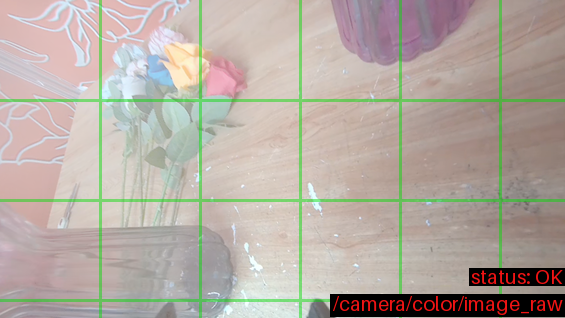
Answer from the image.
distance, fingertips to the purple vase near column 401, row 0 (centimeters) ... 22
